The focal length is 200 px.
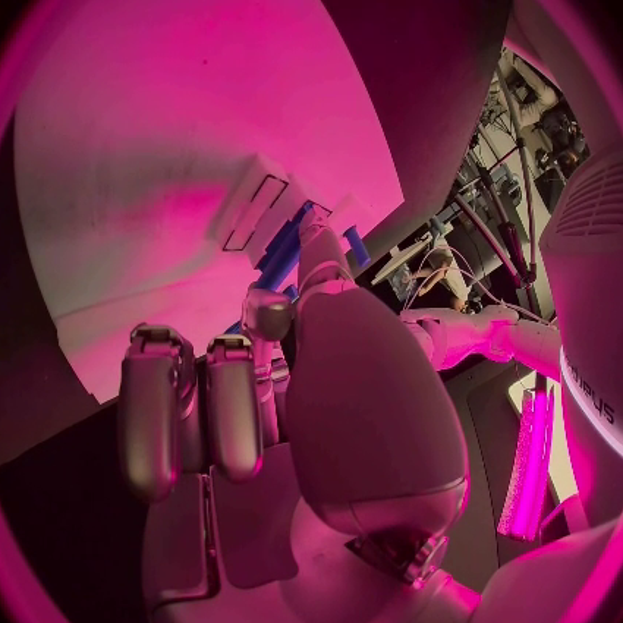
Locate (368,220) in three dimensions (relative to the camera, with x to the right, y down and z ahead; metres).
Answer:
(0.086, -0.111, 0.282)

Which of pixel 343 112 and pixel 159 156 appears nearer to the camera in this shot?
pixel 159 156

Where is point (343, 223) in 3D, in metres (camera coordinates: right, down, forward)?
(0.040, -0.088, 0.237)

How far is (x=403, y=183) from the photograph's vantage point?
241 millimetres

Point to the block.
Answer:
(286, 257)

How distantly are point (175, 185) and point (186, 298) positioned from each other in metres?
0.11

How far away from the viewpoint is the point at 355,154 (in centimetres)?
13.8

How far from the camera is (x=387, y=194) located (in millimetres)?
238

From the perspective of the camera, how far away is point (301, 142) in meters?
0.10

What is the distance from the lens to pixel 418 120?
0.13 meters

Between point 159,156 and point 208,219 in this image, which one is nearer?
point 159,156

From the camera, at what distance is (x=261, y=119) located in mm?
77

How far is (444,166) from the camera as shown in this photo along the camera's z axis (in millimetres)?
253

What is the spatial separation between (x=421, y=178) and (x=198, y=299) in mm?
332

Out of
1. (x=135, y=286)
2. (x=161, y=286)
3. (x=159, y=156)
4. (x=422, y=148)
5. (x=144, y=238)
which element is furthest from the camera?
(x=422, y=148)

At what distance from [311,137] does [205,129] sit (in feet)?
0.21

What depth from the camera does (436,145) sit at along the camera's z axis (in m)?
0.19

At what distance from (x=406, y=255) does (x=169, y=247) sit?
1.68 metres
